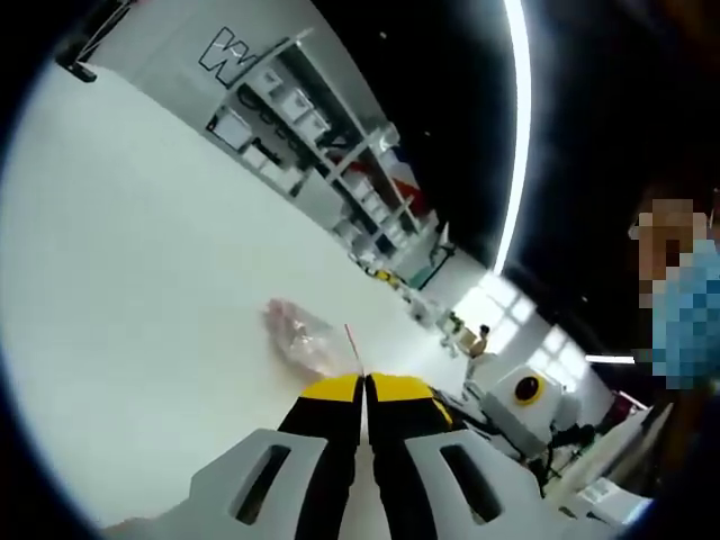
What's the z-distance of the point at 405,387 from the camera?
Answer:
About 3.5 inches.
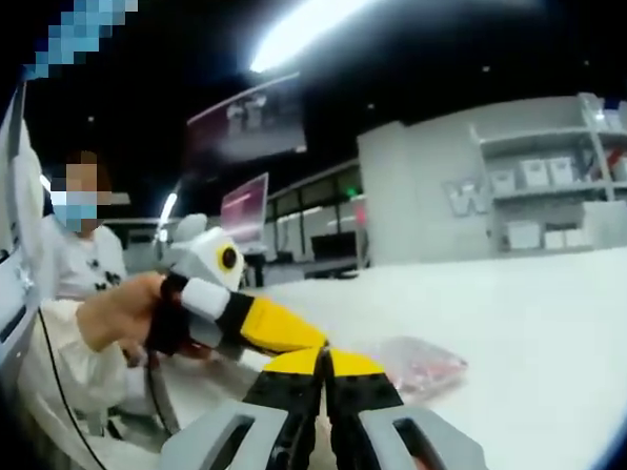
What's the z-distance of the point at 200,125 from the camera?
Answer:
About 33.1 inches.
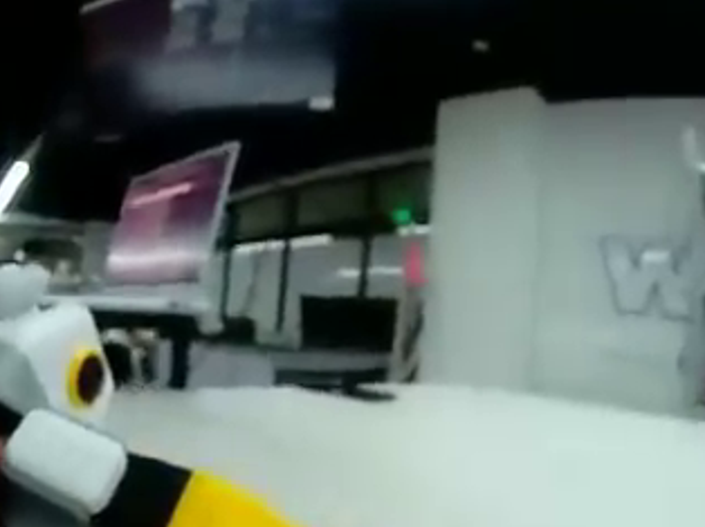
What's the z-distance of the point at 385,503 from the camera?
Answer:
About 11.3 inches.
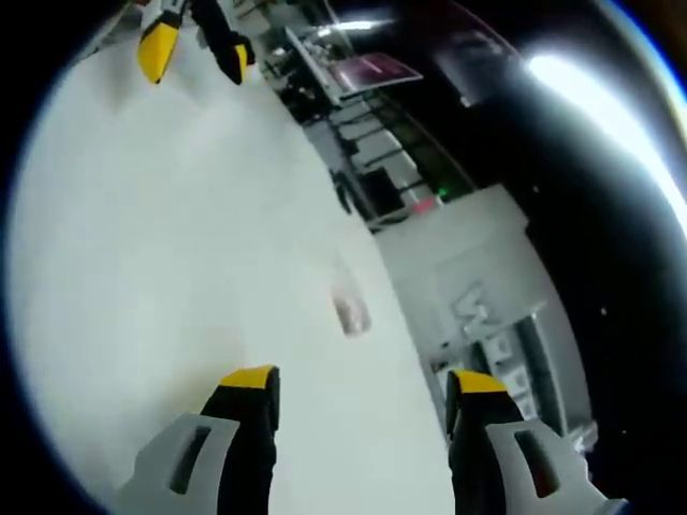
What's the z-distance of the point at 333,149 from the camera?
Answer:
About 85.2 inches.
